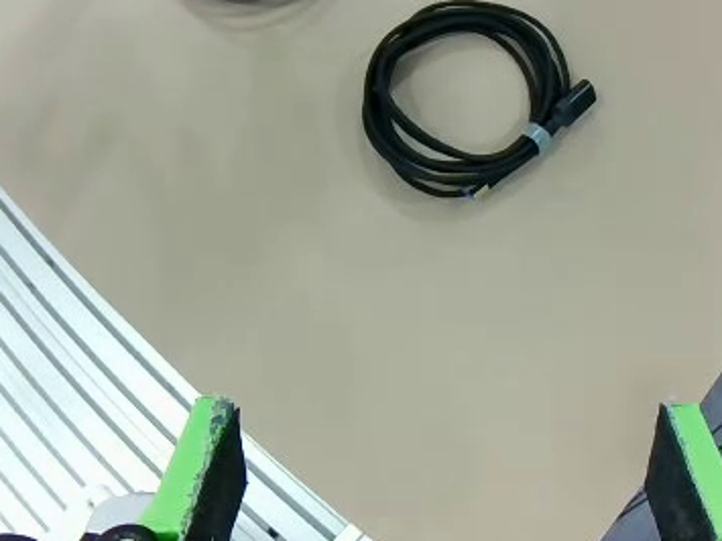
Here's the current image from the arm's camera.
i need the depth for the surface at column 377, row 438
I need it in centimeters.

43.5

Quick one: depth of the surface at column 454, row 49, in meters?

0.479

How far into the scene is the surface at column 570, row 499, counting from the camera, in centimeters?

41.3

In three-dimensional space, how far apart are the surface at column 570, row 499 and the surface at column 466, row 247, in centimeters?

16.7

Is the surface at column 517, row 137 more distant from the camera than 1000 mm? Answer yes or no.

no

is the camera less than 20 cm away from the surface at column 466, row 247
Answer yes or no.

no

